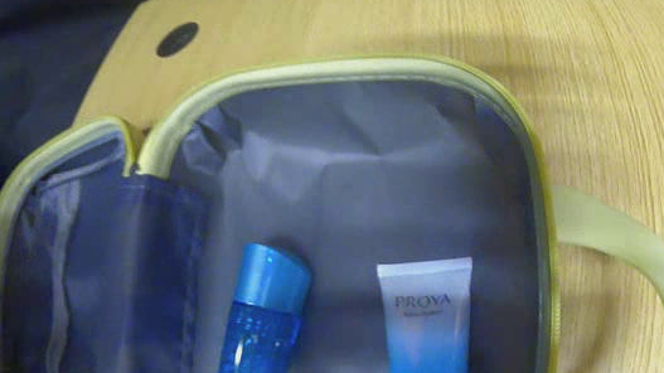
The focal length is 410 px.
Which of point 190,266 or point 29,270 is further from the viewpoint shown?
point 29,270

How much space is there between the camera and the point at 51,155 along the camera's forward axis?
30.2 centimetres

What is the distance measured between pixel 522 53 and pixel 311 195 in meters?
0.189

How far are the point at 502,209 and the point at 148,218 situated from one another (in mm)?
193

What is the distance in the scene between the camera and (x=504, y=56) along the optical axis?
260mm

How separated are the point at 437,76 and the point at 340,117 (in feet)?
0.219

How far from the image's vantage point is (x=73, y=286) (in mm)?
269

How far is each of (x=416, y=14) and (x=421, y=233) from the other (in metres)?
0.210

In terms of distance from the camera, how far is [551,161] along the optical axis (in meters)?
0.221

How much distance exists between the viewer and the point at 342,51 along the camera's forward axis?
12.13 inches

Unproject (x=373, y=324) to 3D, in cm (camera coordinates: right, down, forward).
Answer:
(2.3, 8.4, 20.6)

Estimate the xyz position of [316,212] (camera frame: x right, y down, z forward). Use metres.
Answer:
(-0.009, 0.018, 0.246)

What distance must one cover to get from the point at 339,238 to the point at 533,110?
0.516 ft

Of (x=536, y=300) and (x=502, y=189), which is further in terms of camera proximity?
(x=502, y=189)

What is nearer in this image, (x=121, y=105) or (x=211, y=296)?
(x=211, y=296)

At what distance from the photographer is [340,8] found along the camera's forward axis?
329mm

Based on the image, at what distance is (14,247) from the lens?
11.68 inches

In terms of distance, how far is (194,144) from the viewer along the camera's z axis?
0.840 feet

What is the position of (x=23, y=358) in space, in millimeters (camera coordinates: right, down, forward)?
(-286, 155, 257)

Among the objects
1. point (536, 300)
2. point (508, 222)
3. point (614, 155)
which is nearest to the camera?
point (536, 300)

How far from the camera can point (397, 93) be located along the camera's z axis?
0.683 ft

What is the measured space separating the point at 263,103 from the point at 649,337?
27.6 centimetres

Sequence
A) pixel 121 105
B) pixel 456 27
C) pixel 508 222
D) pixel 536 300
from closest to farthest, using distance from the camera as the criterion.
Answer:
1. pixel 536 300
2. pixel 508 222
3. pixel 456 27
4. pixel 121 105
